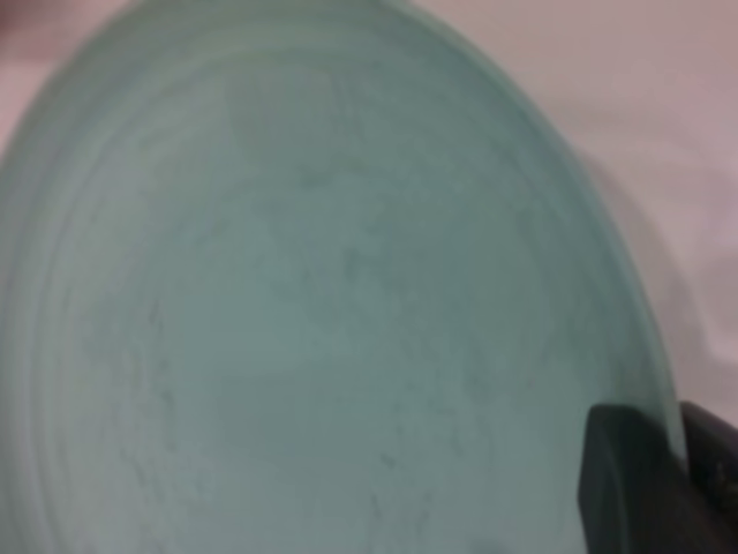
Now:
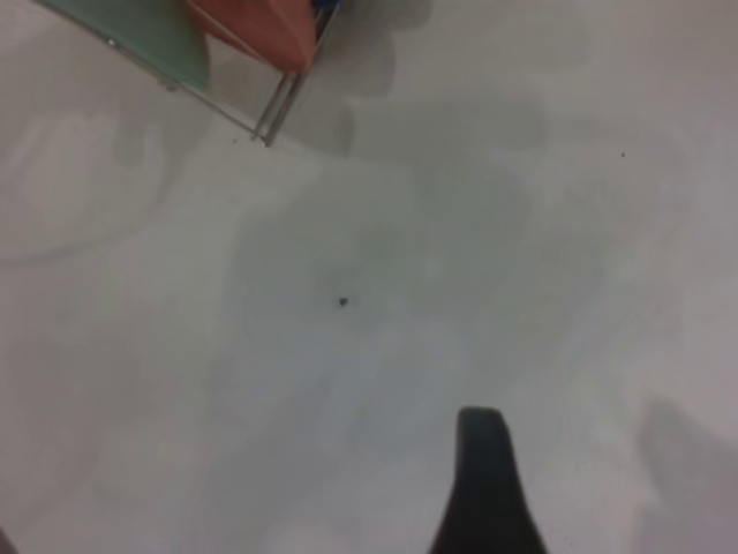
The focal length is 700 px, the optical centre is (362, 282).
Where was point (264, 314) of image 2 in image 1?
out of view
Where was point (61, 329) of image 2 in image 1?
out of view
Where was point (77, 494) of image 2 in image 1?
out of view
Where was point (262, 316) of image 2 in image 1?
out of view
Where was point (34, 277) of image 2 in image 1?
out of view
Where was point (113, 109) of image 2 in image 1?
out of view
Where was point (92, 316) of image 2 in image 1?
out of view
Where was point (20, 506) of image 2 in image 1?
out of view
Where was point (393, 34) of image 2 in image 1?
out of view
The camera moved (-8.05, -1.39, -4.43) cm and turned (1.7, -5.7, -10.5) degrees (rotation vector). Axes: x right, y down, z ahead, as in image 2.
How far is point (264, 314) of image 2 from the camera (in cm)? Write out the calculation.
Match in image 1: out of view, so can't triangulate
Depth by eye ~ 37.3 cm
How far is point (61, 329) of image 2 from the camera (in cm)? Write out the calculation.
Match in image 1: out of view, so can't triangulate
Depth by eye ~ 43.7 cm
